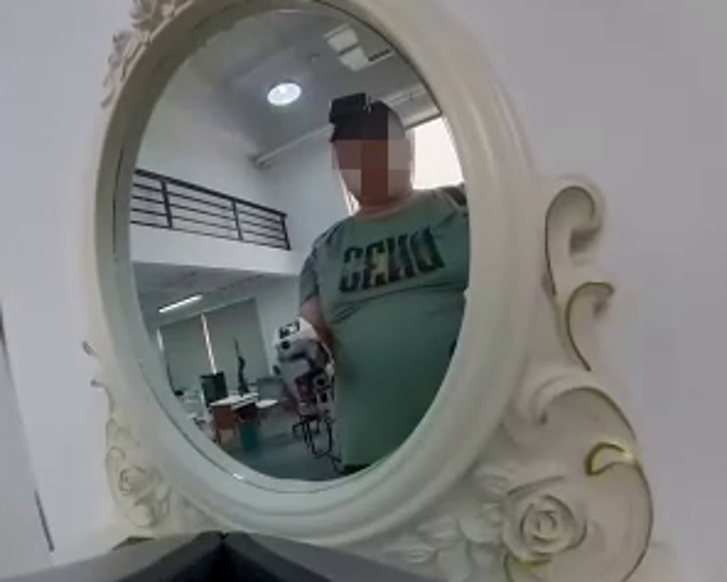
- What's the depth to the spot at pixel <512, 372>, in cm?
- 27.3 cm
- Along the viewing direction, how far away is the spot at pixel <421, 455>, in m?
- 0.288 m
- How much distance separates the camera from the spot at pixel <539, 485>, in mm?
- 263 mm
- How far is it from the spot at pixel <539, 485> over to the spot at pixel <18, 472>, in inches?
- 44.0 in
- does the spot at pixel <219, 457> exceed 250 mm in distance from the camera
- yes
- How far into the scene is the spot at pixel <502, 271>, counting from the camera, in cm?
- 27.6 cm
